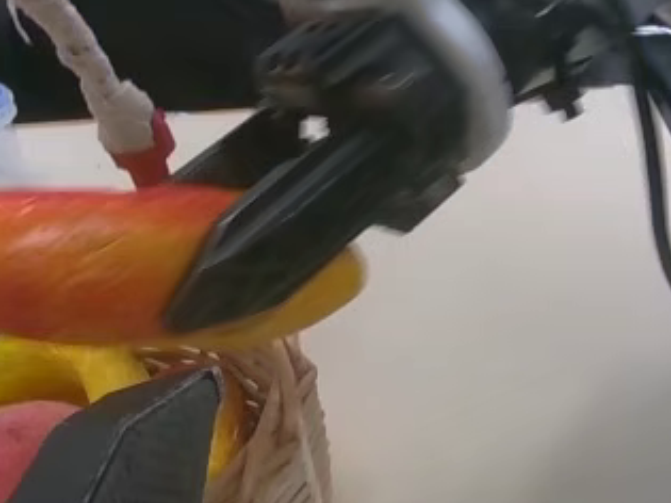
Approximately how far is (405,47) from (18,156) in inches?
20.27

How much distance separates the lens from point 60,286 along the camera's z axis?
0.621 ft

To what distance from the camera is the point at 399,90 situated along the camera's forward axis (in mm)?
203

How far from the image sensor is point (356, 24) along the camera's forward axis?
21.4cm

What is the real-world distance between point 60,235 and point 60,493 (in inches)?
5.16

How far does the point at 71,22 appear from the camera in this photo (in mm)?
265

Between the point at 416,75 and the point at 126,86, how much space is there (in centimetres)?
12.9

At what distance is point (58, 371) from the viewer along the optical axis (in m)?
0.359

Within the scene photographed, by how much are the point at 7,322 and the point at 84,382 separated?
156mm

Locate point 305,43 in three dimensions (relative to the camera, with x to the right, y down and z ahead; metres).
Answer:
(-0.007, -0.052, 0.218)

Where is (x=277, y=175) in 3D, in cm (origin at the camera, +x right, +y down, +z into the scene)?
(-1.3, -1.7, 20.0)

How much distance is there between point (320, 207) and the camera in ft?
0.646

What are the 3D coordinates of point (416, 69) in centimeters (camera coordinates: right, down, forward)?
(2.0, -4.4, 20.7)

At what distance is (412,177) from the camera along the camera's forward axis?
0.212 m

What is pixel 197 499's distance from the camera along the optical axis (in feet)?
0.302

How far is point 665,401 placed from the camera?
39.9 cm

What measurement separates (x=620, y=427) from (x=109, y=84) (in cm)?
27.1
